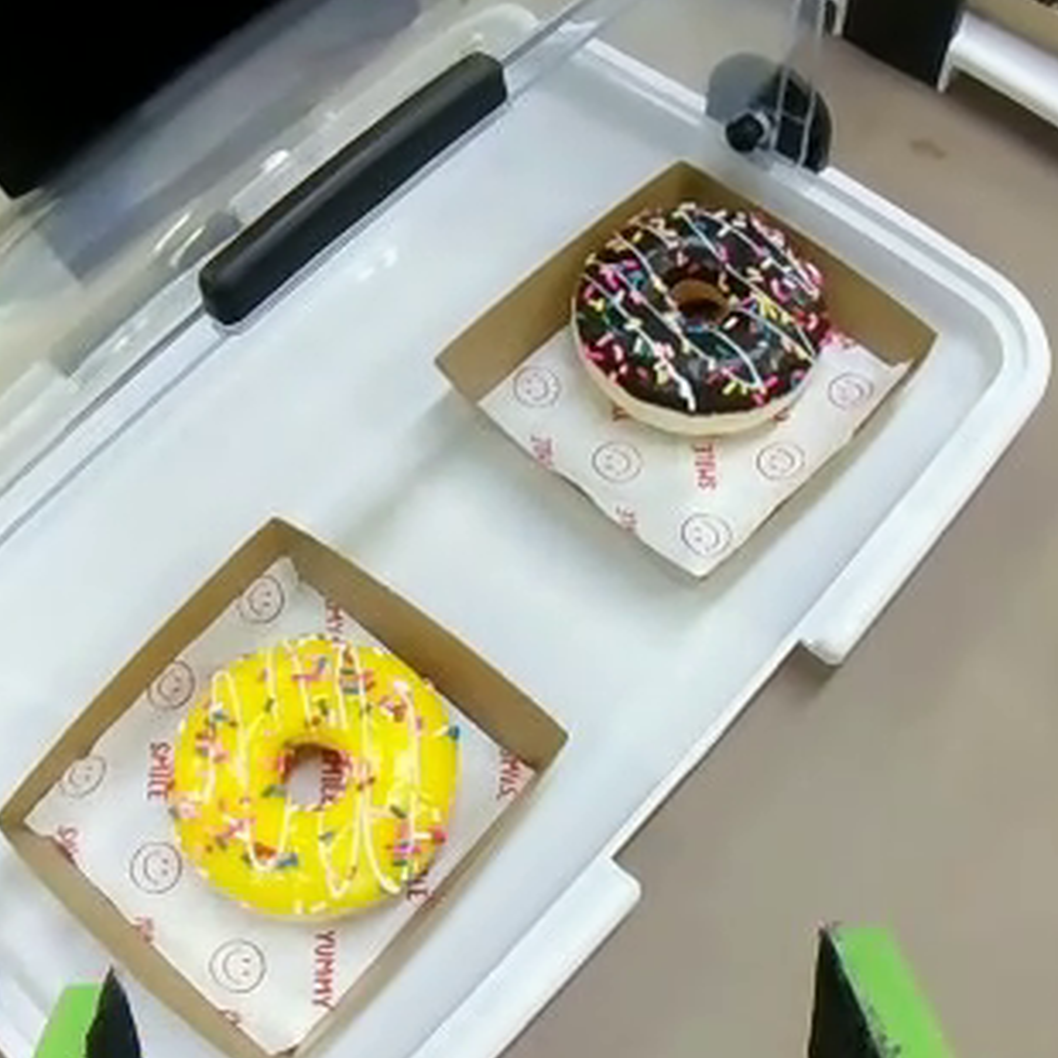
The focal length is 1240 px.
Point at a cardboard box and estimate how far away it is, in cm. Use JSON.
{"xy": [405, 635], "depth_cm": 41.5}
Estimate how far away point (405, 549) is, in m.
0.444
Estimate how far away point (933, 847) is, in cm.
39.3
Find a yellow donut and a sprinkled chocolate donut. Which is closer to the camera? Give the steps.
Yellow donut: pixel (285, 857), depth: about 37.2 cm
Sprinkled chocolate donut: pixel (696, 320), depth: about 45.3 cm
Depths: 37.2 < 45.3
Answer: yellow donut
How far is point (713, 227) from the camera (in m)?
0.443
